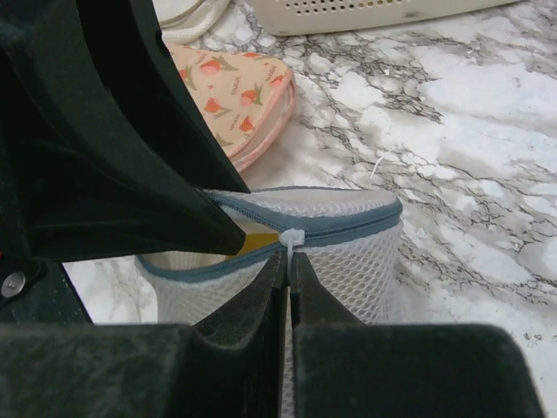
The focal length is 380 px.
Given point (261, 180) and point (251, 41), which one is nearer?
point (261, 180)

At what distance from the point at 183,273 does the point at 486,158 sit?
0.283 metres

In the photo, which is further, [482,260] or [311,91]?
[311,91]

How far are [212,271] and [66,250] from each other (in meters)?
0.055

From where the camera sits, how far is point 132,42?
122 millimetres

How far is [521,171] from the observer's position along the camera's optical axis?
0.306m

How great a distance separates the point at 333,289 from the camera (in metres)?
0.172

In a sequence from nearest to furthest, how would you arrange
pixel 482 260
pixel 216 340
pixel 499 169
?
pixel 216 340, pixel 482 260, pixel 499 169

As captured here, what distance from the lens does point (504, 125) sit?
1.082 feet

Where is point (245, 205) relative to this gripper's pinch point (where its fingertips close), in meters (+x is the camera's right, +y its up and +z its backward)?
(-0.018, 0.021, -0.008)

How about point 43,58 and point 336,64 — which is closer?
point 43,58

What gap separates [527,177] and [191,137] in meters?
0.287

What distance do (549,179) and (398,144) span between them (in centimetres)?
13.2

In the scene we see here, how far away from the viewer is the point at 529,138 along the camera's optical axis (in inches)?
12.45

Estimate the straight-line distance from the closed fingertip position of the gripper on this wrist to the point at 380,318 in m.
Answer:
0.072

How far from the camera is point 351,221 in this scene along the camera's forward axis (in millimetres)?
169

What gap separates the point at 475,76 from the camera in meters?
0.364

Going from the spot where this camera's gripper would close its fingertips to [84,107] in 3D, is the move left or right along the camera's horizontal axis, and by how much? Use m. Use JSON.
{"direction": "left", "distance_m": 0.050}

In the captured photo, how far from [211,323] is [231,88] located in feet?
1.259

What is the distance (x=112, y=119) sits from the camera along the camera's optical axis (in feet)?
0.341

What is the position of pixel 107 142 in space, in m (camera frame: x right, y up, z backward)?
(-0.044, 0.017, -0.102)

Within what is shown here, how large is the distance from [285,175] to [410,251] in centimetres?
14.6

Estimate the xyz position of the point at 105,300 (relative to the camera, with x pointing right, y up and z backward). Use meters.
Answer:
(-0.171, -0.091, -0.388)

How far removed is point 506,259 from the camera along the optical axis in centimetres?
28.0

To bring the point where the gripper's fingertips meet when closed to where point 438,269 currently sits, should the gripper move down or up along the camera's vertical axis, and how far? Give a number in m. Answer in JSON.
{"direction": "down", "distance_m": 0.029}

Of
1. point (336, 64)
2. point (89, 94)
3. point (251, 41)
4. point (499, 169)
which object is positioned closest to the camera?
point (89, 94)

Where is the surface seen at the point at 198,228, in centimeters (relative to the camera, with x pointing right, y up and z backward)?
(-3.0, -0.8, -14.6)
